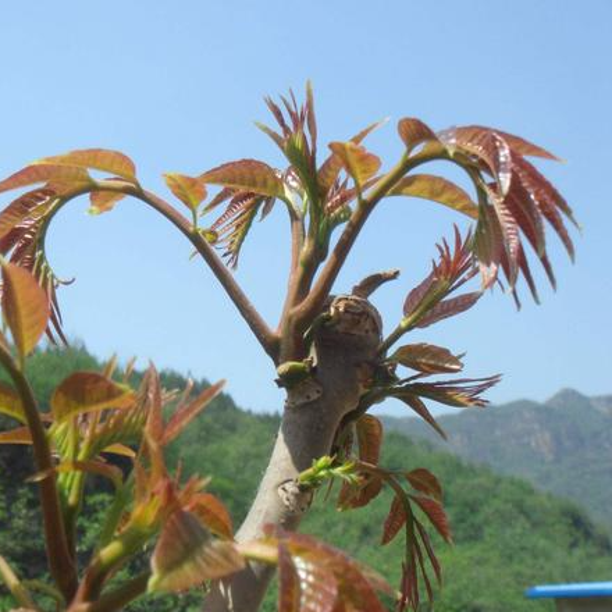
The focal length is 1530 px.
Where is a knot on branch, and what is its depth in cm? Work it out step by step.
Location: (349, 324)
Edge pixels: (313, 330), (381, 321)
Apparent size = sqrt((381 - 313)**2 + (330 - 321)**2) = 69 px
Actual size ~ 2.8 cm
Distance = focal length * actual size / apparent size = 1530 * 2.8 / 69 = 62.1 cm
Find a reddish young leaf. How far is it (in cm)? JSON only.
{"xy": [35, 178], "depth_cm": 61.4}
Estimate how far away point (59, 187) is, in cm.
63.5
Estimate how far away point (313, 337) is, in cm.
61.6
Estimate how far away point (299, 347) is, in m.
0.614
